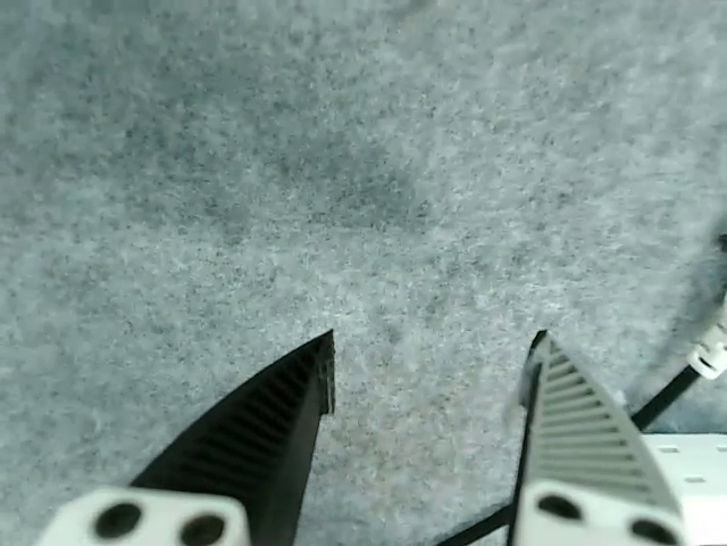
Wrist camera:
The camera's distance to point (336, 527) comes out to 7.7 inches.
Measured from the camera, point (642, 180) is 5.4 inches away.
Relative to the camera, point (682, 371) sits at a depth of 6.3 inches.
Between point (190, 413) and point (394, 83), the one that lies farther from the camera is point (190, 413).
Along the camera's viewing axis, point (59, 142) is 5.3 inches out.
